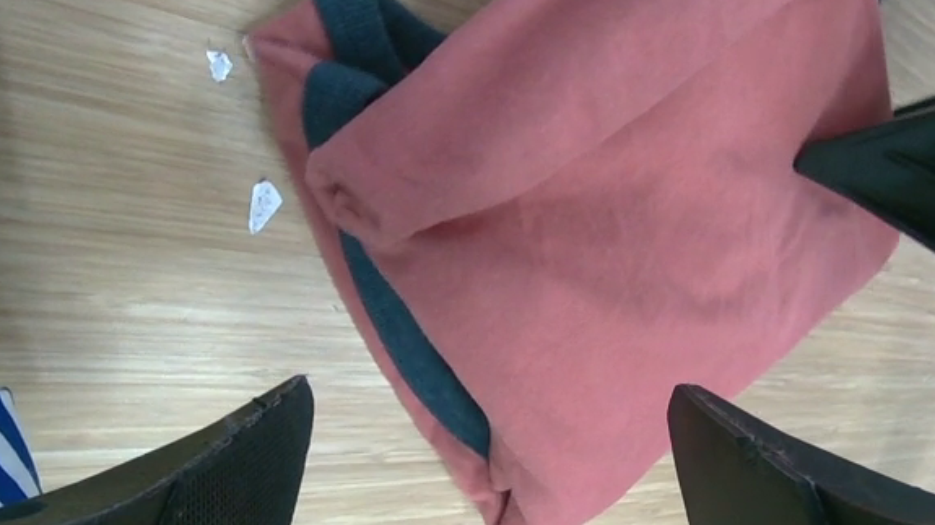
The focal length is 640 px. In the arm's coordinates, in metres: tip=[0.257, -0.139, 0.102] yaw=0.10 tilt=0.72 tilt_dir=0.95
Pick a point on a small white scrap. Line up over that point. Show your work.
Small white scrap: pixel (265, 202)
Where the gripper would land: (384, 297)
Offset right in the image ≈ -0.030 m
Offset up in the image ≈ 0.031 m
Image right, in the arm's axes = (cos(yaw), sin(yaw)) = (cos(0.10), sin(0.10)) = (0.995, 0.100)
Image up, in the arm's axes = (-sin(yaw), cos(yaw)) = (-0.100, 0.995)
Move = offset right × image right + offset up × image up = -0.030 × (0.995, 0.100) + 0.031 × (-0.100, 0.995) = (-0.033, 0.028) m
Goal = tip + move = (0.257, -0.139) + (-0.033, 0.028) = (0.224, -0.111) m
Distance to move = √((-0.033)² + 0.028²) = 0.043 m
Lined up before moving (within 0.02 m)? 0.043 ≥ 0.02, so no
